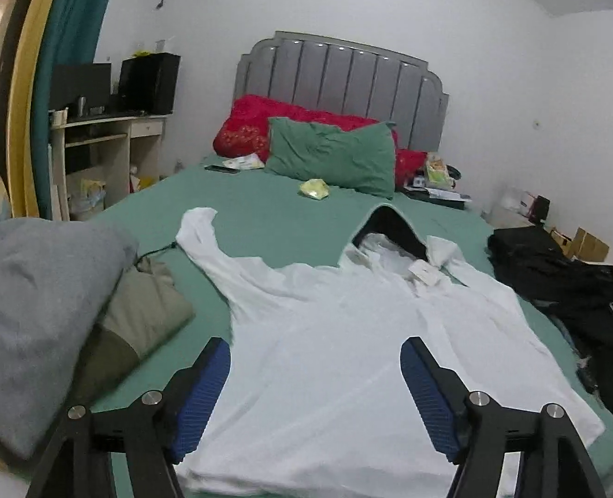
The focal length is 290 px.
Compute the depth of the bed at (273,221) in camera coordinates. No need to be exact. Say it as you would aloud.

seventy-seven centimetres

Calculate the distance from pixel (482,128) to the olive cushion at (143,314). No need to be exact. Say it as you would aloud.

two hundred thirty-seven centimetres

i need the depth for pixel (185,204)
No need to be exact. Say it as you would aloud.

eighty centimetres

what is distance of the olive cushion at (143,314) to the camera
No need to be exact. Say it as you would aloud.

thirty centimetres

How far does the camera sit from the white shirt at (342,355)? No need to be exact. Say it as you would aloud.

thirty-five centimetres

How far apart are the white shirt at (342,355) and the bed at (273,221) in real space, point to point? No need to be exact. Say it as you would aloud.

forty-nine centimetres

